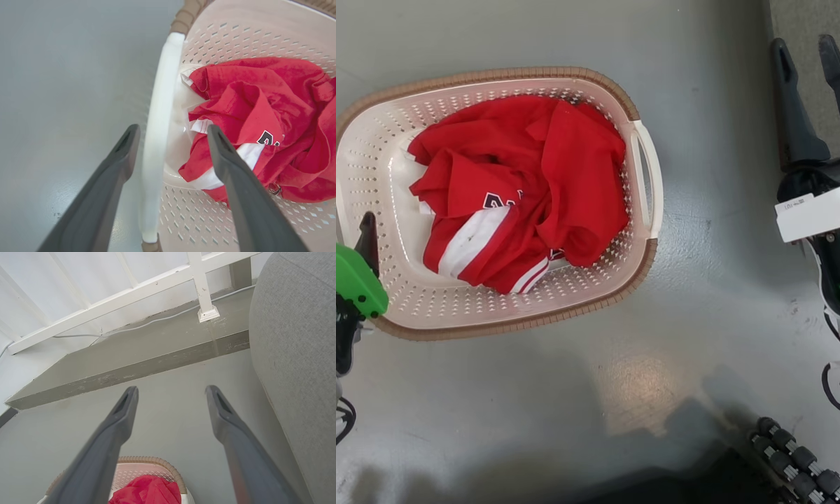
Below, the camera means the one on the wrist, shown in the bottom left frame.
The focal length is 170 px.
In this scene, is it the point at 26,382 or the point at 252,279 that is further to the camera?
the point at 26,382

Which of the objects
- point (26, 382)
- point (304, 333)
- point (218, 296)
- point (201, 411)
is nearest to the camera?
point (304, 333)

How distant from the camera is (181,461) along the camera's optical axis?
393 millimetres

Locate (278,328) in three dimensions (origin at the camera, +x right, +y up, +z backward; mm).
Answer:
(134, 60, -208)

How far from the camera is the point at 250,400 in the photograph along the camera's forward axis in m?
0.427

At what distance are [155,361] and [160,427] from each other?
22.5cm

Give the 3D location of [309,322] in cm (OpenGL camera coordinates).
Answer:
(13.2, 5.2, -15.8)

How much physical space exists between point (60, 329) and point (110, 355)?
0.207 m

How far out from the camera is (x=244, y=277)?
65.5 cm

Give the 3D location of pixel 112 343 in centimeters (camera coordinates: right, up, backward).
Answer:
(-24.8, 15.1, -75.8)

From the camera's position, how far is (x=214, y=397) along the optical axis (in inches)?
3.64

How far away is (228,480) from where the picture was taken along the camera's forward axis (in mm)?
336

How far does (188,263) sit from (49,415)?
30.48 inches

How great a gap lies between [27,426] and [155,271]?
2.842 feet

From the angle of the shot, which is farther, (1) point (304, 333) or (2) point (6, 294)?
(2) point (6, 294)

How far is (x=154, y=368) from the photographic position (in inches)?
23.85

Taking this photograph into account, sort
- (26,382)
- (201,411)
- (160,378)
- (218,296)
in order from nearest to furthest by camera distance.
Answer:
1. (201,411)
2. (160,378)
3. (218,296)
4. (26,382)

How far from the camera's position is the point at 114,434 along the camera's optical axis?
7.5 cm

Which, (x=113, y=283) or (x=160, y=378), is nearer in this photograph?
(x=160, y=378)

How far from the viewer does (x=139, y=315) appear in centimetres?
83.6

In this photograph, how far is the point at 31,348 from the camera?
770 millimetres

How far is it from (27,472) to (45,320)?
0.546 meters

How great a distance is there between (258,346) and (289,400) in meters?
0.110
